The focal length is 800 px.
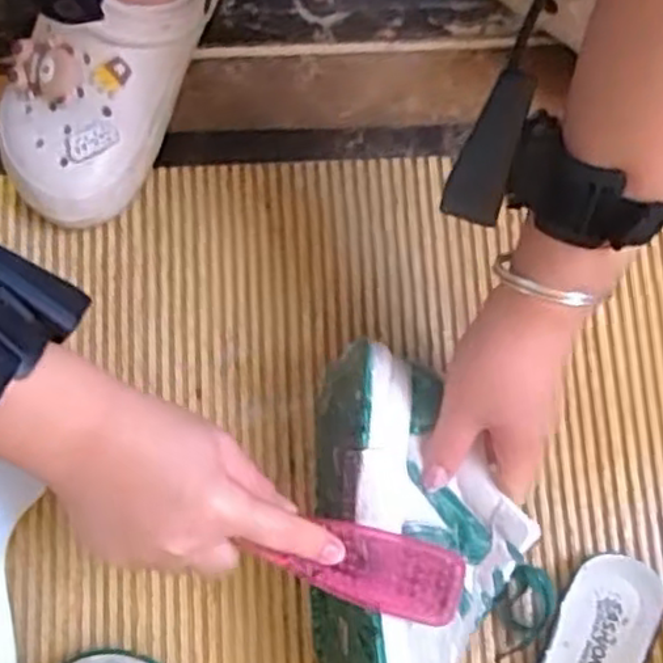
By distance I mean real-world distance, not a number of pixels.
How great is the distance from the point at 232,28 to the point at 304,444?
0.996 feet

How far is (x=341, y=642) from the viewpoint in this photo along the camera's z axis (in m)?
0.437

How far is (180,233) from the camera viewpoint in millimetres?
564

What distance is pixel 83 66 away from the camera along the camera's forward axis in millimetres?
521

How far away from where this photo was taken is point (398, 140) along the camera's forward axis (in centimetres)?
61.4

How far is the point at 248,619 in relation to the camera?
48.1 centimetres

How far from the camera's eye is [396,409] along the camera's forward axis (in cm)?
45.1

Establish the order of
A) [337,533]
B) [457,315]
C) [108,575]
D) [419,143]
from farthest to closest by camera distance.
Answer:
[419,143]
[457,315]
[108,575]
[337,533]

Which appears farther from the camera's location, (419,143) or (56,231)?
(419,143)

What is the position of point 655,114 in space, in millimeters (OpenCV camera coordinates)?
(126, -83, 341)

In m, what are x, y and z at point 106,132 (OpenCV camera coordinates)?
(-0.146, -0.124, 0.528)

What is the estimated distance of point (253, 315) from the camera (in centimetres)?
54.7

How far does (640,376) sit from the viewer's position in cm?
55.9

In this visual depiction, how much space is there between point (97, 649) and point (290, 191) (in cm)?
33.3

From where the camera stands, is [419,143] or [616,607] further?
[419,143]

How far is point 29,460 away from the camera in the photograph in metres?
0.368

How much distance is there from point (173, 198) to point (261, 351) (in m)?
0.127

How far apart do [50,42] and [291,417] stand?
28.2cm

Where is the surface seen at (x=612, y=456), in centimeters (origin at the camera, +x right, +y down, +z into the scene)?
(18.3, 8.5, 53.6)

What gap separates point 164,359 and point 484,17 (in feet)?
1.102

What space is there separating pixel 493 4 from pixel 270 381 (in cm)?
30.4

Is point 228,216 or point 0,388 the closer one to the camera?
point 0,388

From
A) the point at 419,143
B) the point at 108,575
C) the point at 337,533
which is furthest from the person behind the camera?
the point at 419,143
